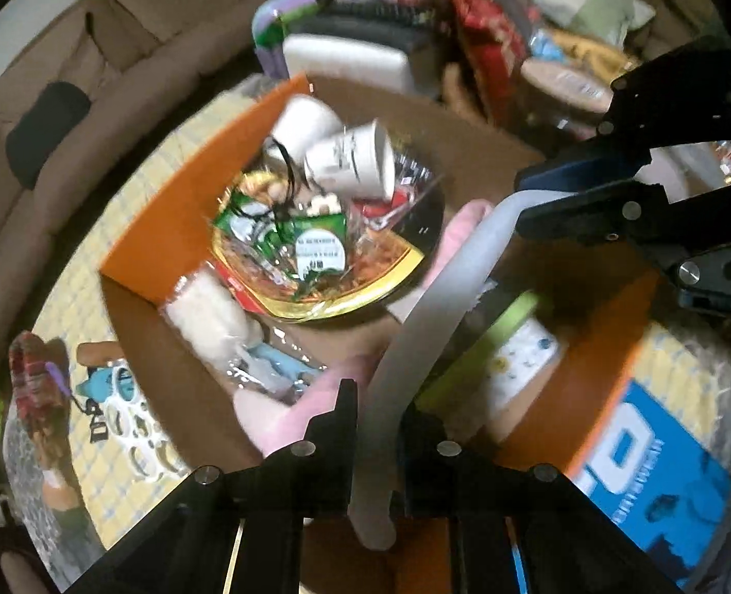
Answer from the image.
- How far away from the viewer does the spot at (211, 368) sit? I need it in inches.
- About 8.6 inches.
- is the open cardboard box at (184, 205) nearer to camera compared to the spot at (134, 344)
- No.
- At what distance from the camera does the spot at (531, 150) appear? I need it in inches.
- That's 6.2 inches.
